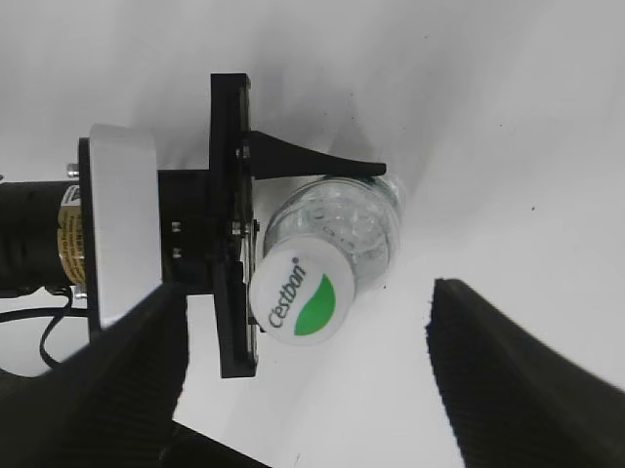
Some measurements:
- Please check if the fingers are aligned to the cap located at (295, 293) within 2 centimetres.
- yes
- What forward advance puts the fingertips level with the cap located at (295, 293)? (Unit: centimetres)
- Looks like 2.1 centimetres.
